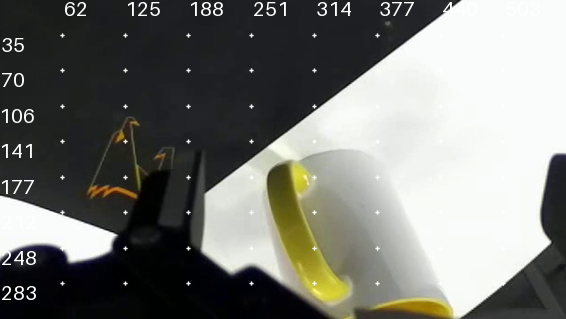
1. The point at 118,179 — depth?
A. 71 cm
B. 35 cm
B
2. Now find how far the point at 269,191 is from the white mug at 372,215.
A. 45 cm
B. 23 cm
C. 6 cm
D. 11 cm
C
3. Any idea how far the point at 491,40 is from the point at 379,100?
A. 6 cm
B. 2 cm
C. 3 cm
A
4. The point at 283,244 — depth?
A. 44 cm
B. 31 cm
B
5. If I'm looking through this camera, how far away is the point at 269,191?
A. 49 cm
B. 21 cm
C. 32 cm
C
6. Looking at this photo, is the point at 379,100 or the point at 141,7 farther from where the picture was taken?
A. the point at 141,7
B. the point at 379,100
B
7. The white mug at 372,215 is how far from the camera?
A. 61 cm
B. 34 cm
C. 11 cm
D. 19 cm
B
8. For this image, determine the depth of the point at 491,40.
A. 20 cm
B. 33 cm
B
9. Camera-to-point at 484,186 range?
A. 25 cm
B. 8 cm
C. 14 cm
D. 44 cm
D
